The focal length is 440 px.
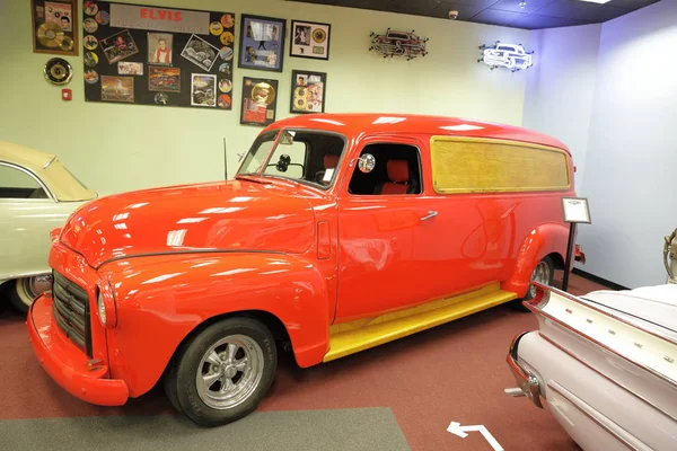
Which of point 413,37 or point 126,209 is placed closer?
point 126,209

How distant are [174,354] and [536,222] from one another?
3.30m

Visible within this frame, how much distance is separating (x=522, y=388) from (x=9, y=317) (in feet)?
12.6

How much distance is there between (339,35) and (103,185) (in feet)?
11.5

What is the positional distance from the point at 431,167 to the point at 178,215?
5.90ft

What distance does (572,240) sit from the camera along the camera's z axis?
3961 millimetres

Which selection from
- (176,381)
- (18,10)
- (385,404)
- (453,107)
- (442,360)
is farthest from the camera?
(453,107)

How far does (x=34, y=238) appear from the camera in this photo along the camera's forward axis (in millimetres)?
3275

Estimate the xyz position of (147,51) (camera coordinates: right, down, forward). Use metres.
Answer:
(-2.26, -2.06, 5.14)

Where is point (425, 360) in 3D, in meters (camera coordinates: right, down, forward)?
(0.65, 1.00, 3.21)

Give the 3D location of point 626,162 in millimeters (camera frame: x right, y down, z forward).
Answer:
(3308, -719, 4992)

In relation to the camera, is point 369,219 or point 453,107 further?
point 453,107

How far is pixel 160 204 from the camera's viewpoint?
238cm

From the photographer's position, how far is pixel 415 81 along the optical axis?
600cm

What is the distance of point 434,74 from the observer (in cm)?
604

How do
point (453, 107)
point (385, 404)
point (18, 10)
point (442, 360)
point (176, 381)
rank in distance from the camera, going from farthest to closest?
point (453, 107) → point (18, 10) → point (442, 360) → point (385, 404) → point (176, 381)

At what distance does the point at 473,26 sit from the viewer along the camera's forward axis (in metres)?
6.04

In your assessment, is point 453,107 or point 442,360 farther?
point 453,107

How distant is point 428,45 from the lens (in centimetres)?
594

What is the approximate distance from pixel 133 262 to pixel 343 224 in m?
1.19

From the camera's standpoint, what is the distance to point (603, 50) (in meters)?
5.35

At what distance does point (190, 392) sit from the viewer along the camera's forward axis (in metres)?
2.20

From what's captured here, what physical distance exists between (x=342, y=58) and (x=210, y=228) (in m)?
4.07
